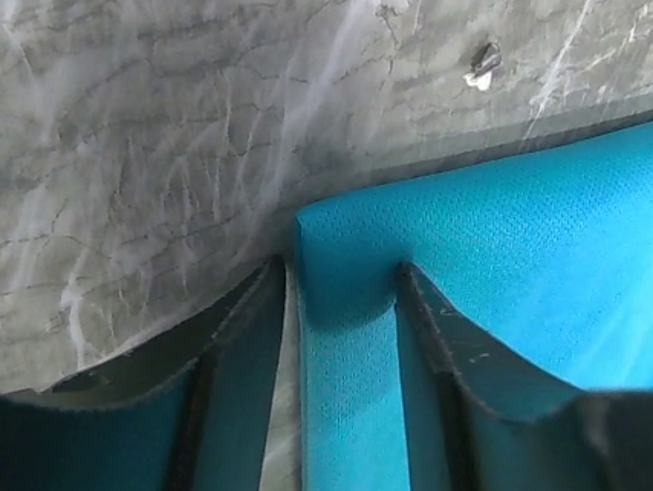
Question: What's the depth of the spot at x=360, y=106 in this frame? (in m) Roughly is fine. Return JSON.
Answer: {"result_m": 0.14}

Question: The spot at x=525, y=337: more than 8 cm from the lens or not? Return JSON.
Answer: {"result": true}

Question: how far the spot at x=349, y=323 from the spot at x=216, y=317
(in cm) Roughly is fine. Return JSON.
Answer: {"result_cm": 5}

